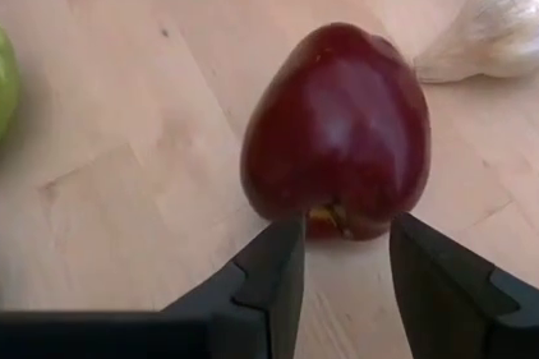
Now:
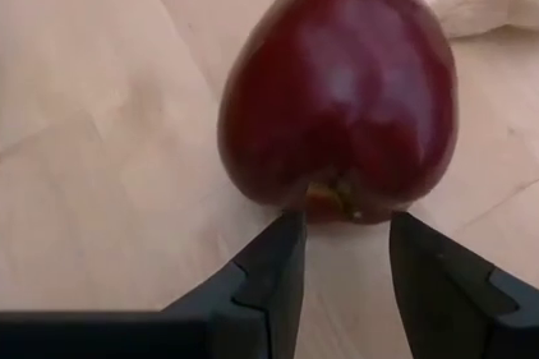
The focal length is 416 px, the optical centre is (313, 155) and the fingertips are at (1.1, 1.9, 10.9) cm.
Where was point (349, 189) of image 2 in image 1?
[343, 213]
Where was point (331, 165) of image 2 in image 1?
[328, 193]
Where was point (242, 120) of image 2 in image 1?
[260, 158]
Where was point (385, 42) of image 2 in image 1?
[372, 95]
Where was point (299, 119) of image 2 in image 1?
[303, 156]
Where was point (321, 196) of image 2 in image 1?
[320, 218]
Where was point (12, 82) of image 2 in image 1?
[68, 120]
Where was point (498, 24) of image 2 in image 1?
[472, 73]
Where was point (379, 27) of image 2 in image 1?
[368, 83]
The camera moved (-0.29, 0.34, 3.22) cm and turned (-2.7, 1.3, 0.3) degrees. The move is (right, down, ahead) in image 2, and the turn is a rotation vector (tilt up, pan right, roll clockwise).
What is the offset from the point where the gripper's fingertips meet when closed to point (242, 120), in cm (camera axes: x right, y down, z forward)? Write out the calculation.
Same point in image 1: (260, 158)
Lens distortion: small, but the point shifts too little to triangulate reliably
Estimated depth ≈ 11.1 cm
Right of the camera = (x - centre x) · depth / focal length = (242 - 313) · 11.1 / 416 = -1.9 cm
Down from the camera = (y - centre y) · depth / focal length = (120 - 155) · 11.1 / 416 = -0.9 cm
From the fingertips = (right, down, depth) - fingertips = (-1.9, -0.9, 11.1) - (1.1, 1.9, 10.9) = (-3.0, -2.8, 0.2) cm
Would the fingertips close on that exact spot? no
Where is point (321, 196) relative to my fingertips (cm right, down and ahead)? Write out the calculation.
Same point in image 1: (320, 218)
Lens distortion: small
With the camera's turn undone = (320, 218) rotated by (2.7, -1.3, -0.3) degrees = (311, 198)
Parallax in x = 311 - 321 = -10 px
Pixels from centre = 311 - 313 = -2 px
Depth = (focal length · move right - pixels from centre · move ahead) / parallax = (416 · (-0.29) - (-2) · 3.22) / (-10) = (-120.64 - (-6.44)) / (-10) = -114.2 / (-10) = 11.4 cm
Right of the camera = (x - centre x) · depth / focal length = (321 - 313) · 11.4 / 416 = 0.2 cm
Down from the camera = (y - centre y) · depth / focal length = (196 - 155) · 11.4 / 416 = 1.1 cm
From the fingertips = (right, down, depth) - fingertips = (0.2, 1.1, 11.4) - (1.1, 1.9, 10.9) = (-0.9, -0.8, 0.5) cm
Would the fingertips close on that exact spot? maybe
